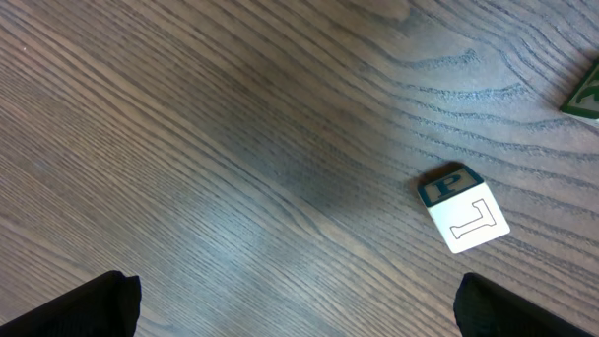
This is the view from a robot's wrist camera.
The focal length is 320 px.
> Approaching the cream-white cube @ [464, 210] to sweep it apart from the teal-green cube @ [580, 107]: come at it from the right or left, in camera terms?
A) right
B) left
A
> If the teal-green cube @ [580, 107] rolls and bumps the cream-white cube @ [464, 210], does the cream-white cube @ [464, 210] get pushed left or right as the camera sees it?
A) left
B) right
A
